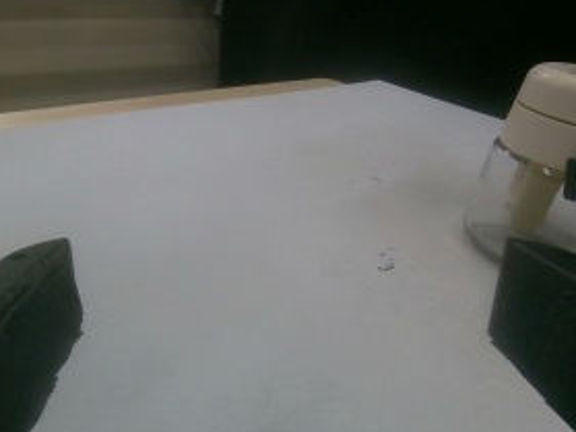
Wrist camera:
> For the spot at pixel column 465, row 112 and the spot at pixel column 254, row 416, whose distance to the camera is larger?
The spot at pixel column 465, row 112 sits farther back.
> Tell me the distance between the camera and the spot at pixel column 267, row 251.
That's 27.1 cm.
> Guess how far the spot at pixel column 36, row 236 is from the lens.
Roughly 24.5 cm.
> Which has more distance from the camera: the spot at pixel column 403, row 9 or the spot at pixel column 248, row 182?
I think the spot at pixel column 403, row 9.
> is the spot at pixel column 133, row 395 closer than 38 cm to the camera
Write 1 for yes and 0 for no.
1
